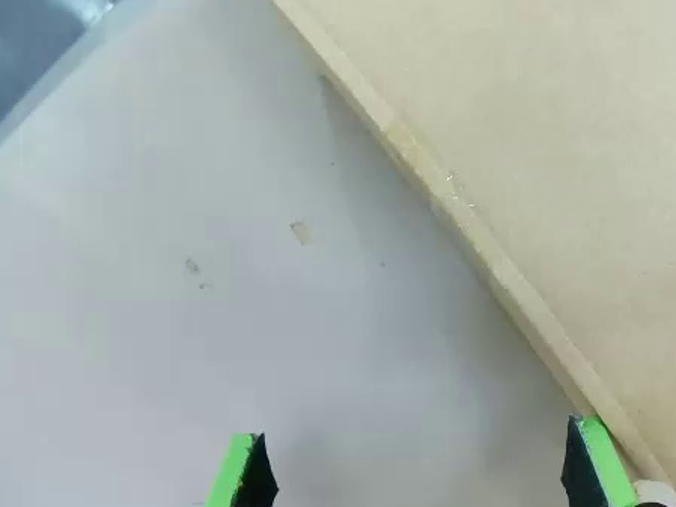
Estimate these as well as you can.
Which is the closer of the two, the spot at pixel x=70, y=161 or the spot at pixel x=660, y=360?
The spot at pixel x=660, y=360
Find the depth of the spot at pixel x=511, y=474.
0.219 m
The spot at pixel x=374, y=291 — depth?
0.248 m
